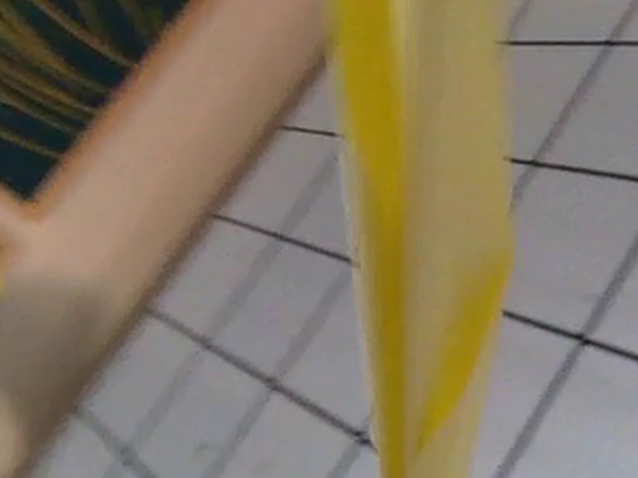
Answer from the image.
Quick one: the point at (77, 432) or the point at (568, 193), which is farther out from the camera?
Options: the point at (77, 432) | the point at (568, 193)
the point at (77, 432)
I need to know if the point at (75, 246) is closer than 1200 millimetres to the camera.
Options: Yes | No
Yes
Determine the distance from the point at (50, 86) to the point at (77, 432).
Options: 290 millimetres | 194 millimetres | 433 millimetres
290 millimetres
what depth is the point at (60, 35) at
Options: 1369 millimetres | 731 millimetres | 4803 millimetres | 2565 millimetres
731 millimetres
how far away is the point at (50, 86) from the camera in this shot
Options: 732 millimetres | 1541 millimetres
732 millimetres
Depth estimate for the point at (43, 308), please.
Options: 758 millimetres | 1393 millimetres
758 millimetres
